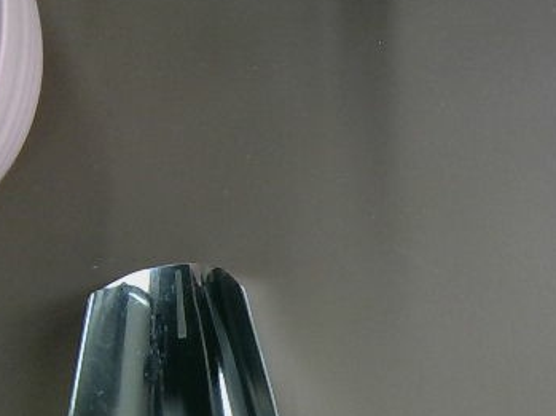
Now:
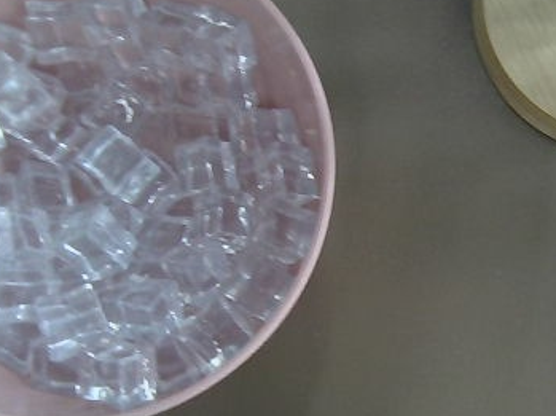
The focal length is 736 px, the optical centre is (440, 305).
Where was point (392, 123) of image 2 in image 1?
out of view
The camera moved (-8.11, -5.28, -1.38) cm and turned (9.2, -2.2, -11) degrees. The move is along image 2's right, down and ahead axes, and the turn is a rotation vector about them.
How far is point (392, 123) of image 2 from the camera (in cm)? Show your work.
Match in image 1: out of view, so can't triangulate
Depth ≈ 39.8 cm
